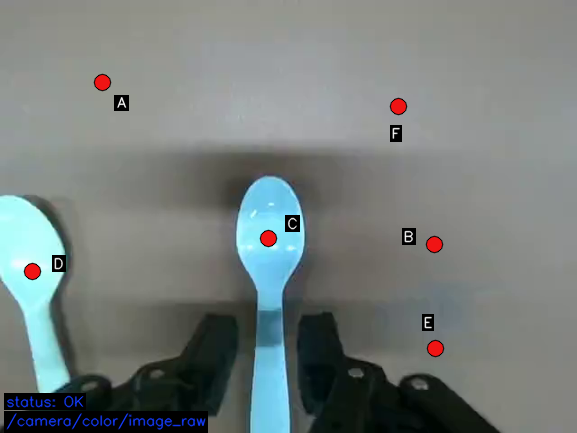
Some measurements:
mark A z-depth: 0.161 m
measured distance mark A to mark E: 0.216 m
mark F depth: 0.165 m
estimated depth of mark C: 0.165 m
